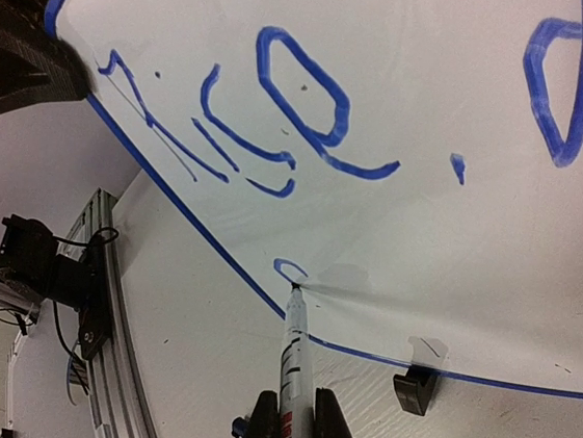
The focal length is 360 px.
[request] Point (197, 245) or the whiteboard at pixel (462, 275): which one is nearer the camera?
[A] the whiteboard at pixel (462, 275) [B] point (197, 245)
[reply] [A] the whiteboard at pixel (462, 275)
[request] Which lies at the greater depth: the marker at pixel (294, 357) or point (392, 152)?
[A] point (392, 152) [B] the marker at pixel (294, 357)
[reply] [B] the marker at pixel (294, 357)
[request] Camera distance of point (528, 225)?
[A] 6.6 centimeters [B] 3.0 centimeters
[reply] [A] 6.6 centimeters
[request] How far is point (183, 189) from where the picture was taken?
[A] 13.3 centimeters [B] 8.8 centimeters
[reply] [A] 13.3 centimeters
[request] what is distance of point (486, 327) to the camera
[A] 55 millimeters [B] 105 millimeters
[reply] [B] 105 millimeters
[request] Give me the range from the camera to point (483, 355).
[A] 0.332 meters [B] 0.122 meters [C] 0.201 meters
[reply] [B] 0.122 meters
